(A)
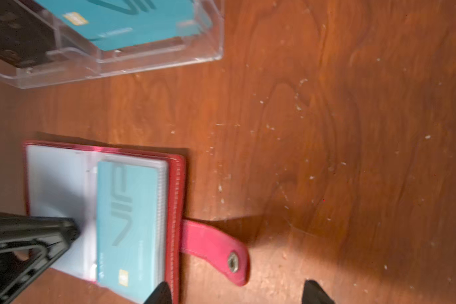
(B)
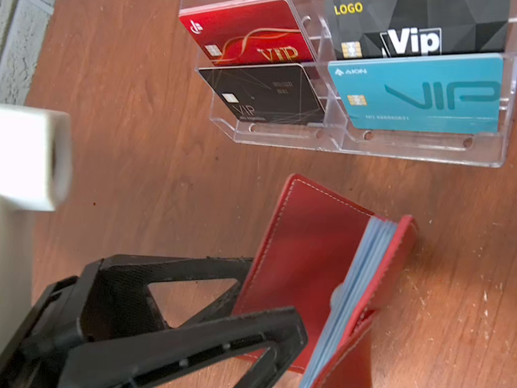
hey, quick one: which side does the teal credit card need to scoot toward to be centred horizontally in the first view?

right

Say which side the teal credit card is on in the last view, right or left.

right

